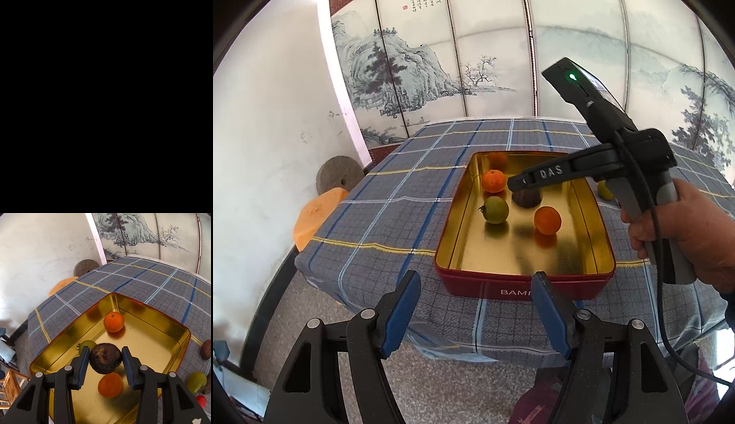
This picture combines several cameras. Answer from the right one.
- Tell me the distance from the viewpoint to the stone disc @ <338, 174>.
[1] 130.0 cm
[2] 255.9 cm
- 1
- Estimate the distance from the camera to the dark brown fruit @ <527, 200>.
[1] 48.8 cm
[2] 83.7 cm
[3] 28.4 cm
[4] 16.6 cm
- 3
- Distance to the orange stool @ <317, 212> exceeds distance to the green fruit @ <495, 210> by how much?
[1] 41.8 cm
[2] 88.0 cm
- 1
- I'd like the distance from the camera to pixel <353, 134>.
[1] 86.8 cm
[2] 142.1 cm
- 2
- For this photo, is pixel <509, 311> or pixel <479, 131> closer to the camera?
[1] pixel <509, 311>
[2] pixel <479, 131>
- 1
